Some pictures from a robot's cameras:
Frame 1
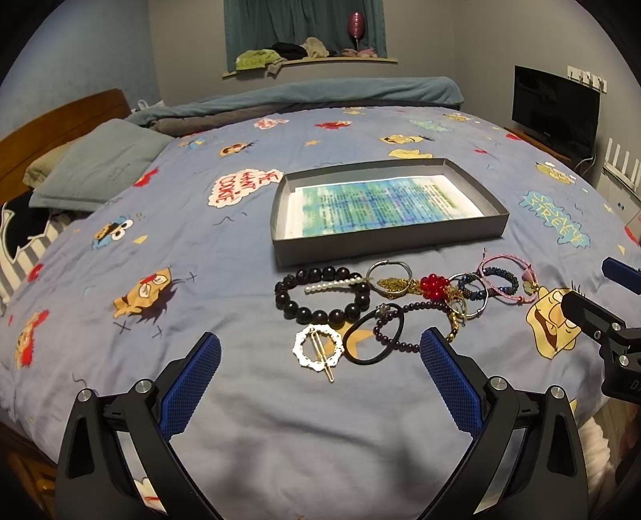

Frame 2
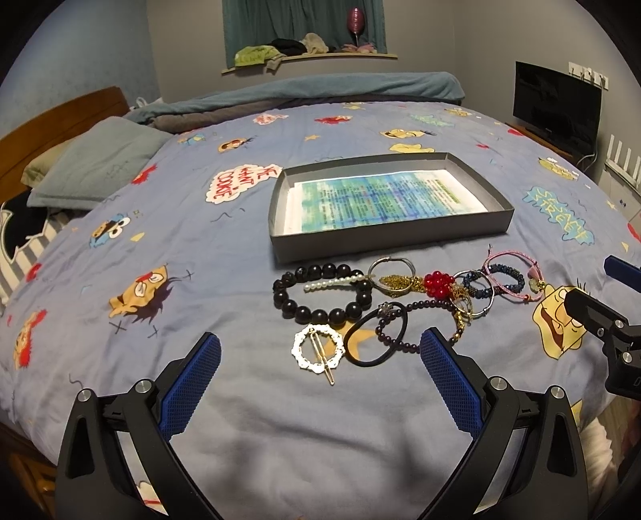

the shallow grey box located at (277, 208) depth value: 0.310 metres.
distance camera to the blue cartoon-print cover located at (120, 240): 0.348 metres.
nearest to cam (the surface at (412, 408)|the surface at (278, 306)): The surface at (412, 408).
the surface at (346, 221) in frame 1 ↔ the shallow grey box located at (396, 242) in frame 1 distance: 0.089 metres.
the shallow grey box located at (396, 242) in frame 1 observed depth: 0.257 metres.
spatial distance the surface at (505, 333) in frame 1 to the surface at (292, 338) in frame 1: 0.196 metres.
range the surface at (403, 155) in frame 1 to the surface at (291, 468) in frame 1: 0.553 metres.
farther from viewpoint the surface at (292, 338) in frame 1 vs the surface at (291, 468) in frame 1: The surface at (292, 338) in frame 1.
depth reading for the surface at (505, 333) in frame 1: 0.172 metres.
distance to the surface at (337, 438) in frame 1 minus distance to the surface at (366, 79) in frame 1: -0.860 metres.
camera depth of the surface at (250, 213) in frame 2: 0.352 metres.
